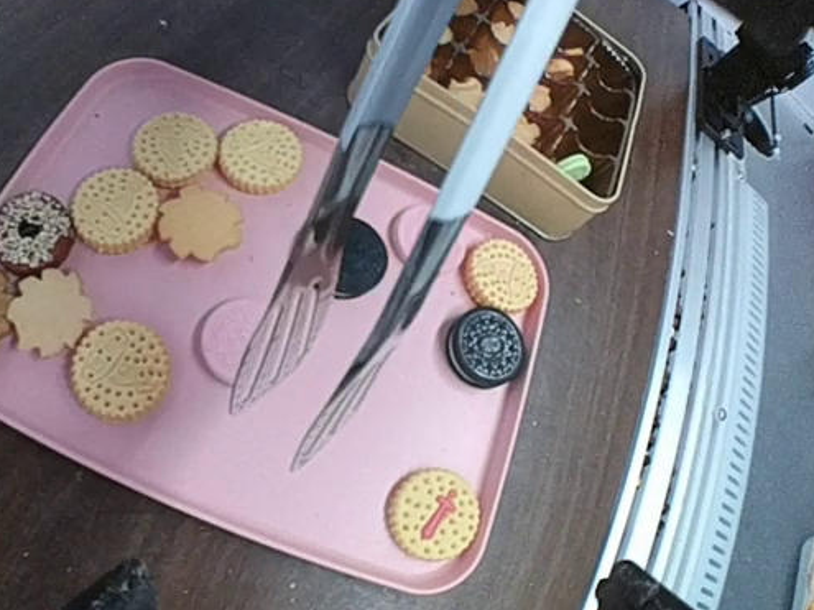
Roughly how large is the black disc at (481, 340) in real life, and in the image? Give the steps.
Physical size ≈ 4.5 cm
Endpoints: (467, 312), (503, 384)
Size in the image = √((503 − 467)² + (384 − 312)²) = 80 px
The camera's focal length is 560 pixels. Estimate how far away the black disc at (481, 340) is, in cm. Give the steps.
Depth = focal length × physical size / size in the image = 560 × 4.5 / 80 = 31.5 cm
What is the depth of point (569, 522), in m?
0.301
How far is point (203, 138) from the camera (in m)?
0.291
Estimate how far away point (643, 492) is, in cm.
32.5
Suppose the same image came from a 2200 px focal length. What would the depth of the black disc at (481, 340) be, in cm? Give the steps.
Depth = focal length × physical size / size in the image = 2200 × 4.5 / 80 = 123.8 cm
